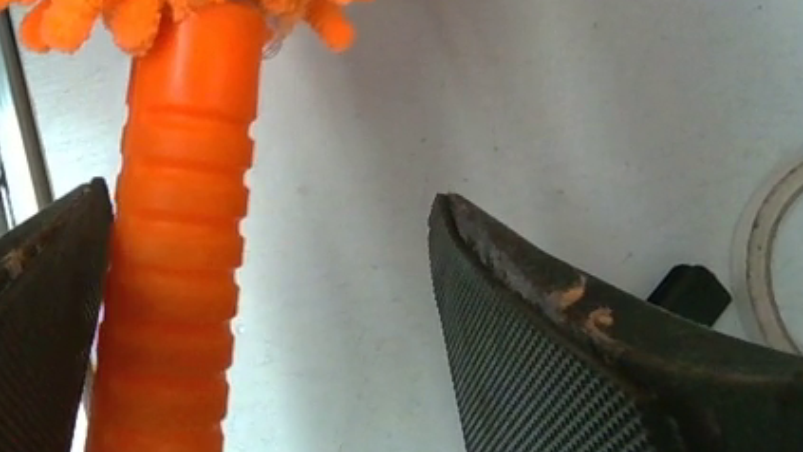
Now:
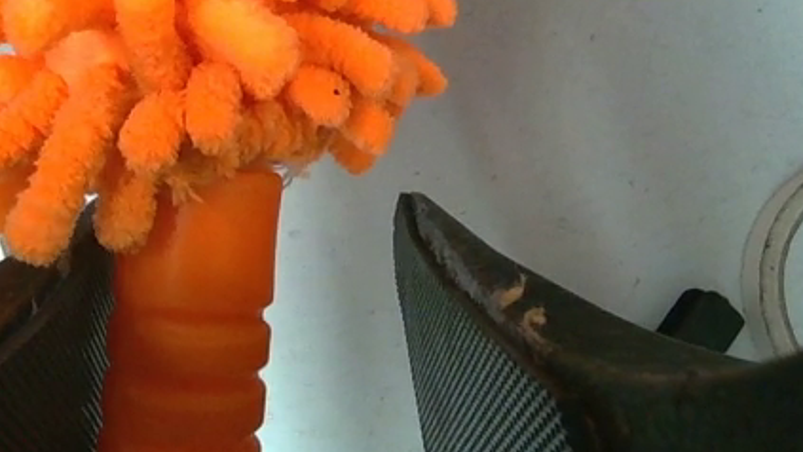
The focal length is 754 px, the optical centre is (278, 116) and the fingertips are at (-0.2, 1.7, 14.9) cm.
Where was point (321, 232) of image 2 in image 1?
[331, 192]
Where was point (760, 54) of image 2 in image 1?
[758, 48]
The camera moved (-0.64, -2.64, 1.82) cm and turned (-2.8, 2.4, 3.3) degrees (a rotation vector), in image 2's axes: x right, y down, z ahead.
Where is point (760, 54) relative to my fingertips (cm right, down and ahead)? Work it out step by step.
In image 1: (758, 48)
Lens distortion: small
Without the rotation = (758, 48) rotated by (2.8, -2.4, -3.3) degrees = (712, -13)
Parallax in y = -13 - 54 = -67 px
Pixels from centre = -13 - 116 = -129 px
Depth = (focal length · move down - pixels from centre · move ahead) / parallax = (754 · (-2.64) - (-129) · 1.82) / (-67) = (-1990.56 - (-234.78)) / (-67) = -1755.78 / (-67) = 26.2 cm
Right of the camera ≈ 16.9 cm
Down from the camera ≈ -2.2 cm
From the fingertips = (right, down, depth) - fingertips = (16.9, -2.2, 26.2) - (-0.2, 1.7, 14.9) = (17.1, -3.9, 11.3) cm
Between the fingers? no
